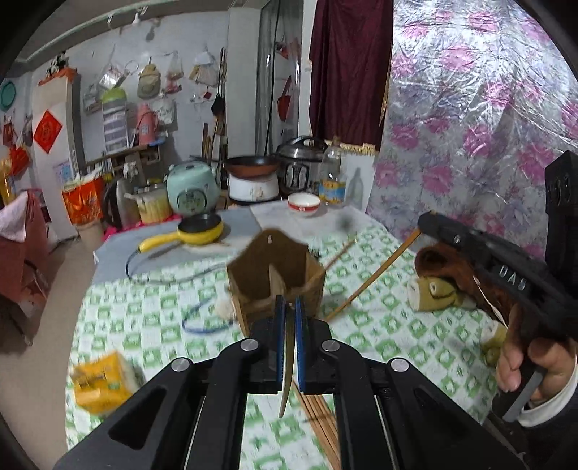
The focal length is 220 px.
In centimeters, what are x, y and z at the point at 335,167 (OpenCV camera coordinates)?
(17.9, -31.1, 83.1)

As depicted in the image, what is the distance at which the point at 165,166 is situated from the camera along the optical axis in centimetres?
194.5

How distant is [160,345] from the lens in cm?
34.2

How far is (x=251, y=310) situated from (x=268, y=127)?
7.063 feet

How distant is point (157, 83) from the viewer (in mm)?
1429

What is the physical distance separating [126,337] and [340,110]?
1162mm

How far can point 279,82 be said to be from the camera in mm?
1888

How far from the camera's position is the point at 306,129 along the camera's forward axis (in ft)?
3.846

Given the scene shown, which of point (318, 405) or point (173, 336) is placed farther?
point (173, 336)

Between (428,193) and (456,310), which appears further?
(428,193)

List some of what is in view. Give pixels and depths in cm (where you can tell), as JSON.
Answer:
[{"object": "yellow electric pan", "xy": [197, 230], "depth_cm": 63.5}, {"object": "white bowl", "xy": [303, 204], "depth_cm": 78.8}, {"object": "yellow packet", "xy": [99, 383]}, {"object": "brown wooden utensil holder", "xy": [276, 277], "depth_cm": 34.2}, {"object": "brown plush toy", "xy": [452, 275], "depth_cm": 38.2}, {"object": "thin metal utensil handle", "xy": [287, 376]}]

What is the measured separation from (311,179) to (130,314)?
0.851 metres

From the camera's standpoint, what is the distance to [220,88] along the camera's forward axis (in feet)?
5.692

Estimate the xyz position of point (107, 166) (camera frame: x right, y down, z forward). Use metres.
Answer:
(-1.640, -0.718, 1.385)

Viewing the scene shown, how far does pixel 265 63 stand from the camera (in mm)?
1587

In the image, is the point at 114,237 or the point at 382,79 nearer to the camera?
the point at 382,79

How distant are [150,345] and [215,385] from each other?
40.7 centimetres

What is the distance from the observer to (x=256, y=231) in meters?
0.722
